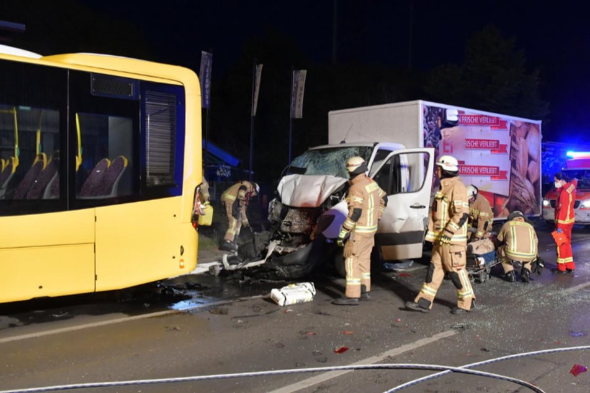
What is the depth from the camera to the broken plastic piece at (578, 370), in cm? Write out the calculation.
Edge pixels: (570, 373), (585, 366)
Physical size parallel to the image plane ≈ 14.2 cm
Size in pixels = √((585 − 570)² + (373 − 366)²) = 17 px
Focal length ≈ 580 px
Distance from the camera = focal length × physical size ÷ size in pixels = 580 × 14.2 ÷ 17 = 484.5 cm
